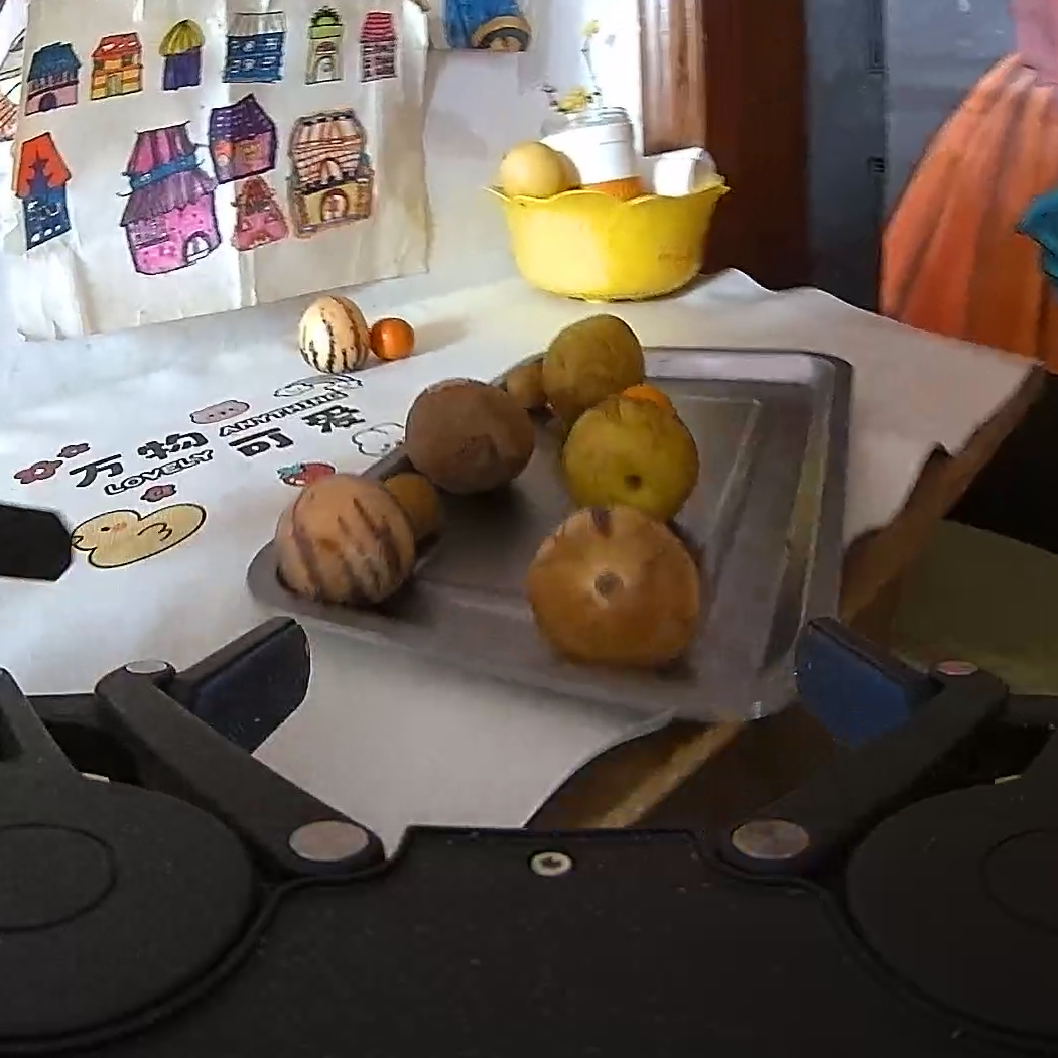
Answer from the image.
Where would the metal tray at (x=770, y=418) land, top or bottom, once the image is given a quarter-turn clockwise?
bottom
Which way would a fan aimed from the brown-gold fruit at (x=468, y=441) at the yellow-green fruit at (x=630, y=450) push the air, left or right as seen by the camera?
right
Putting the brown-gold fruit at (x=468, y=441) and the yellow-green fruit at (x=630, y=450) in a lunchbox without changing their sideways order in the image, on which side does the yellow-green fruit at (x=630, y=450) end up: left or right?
right
